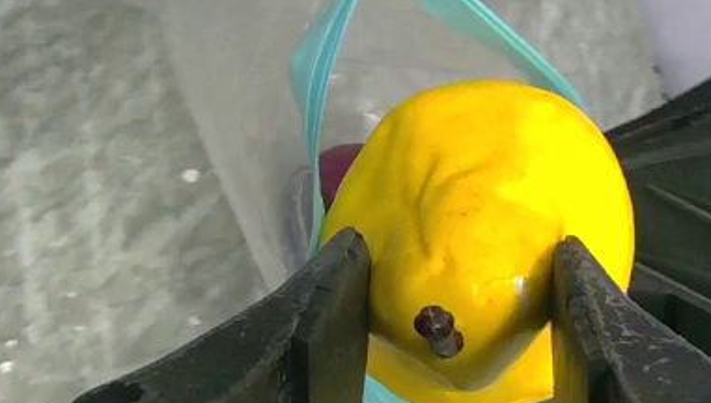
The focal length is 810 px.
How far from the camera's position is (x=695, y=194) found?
7.94 inches

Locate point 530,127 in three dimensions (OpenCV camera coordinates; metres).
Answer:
(0.036, -0.015, 0.159)

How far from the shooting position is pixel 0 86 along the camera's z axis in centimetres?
34.9

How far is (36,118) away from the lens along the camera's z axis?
357 mm

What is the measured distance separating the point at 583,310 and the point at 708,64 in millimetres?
734

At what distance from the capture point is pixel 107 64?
0.378m

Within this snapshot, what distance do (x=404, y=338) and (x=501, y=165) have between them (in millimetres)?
37

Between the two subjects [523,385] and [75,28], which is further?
[75,28]

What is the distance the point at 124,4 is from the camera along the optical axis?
1.264ft

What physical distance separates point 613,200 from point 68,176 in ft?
0.873

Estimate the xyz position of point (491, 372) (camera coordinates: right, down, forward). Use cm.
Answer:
(2.5, 3.0, 14.4)

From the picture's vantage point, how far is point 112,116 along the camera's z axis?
37.8 cm

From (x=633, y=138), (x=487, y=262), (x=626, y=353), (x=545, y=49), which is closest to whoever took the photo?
(x=626, y=353)

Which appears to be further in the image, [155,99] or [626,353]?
[155,99]

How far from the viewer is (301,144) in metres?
0.446

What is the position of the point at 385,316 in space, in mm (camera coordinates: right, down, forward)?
(6, 20, 143)

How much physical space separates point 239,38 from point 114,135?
0.279 feet

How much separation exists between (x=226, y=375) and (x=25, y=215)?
29.2 cm

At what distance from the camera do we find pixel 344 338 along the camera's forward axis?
117 mm

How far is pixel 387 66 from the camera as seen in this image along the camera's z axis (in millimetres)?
480

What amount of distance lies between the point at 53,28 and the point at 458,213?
0.276 m

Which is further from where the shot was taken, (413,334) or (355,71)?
(355,71)

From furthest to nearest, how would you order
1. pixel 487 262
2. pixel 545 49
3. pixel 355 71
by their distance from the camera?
1. pixel 545 49
2. pixel 355 71
3. pixel 487 262
